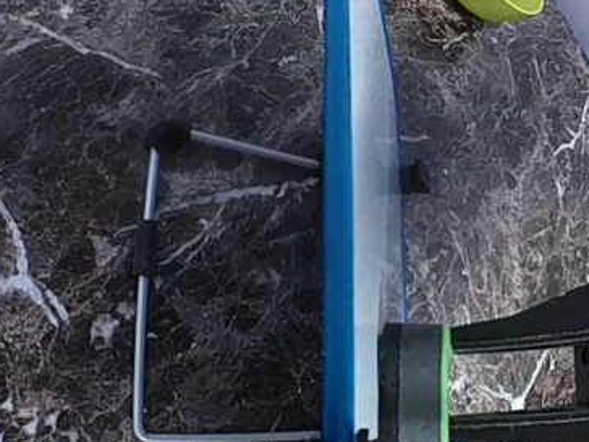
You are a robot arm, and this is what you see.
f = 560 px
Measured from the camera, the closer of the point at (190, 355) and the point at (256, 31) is the point at (190, 355).
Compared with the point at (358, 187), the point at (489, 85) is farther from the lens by 329 millimeters.
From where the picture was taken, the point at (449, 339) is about 153 millimeters away.
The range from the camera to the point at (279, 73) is 324 millimeters.
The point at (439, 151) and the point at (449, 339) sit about 255 millimeters from each other.
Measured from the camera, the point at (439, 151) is 386 millimeters away.
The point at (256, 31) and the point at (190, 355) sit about 192 millimeters from each other.
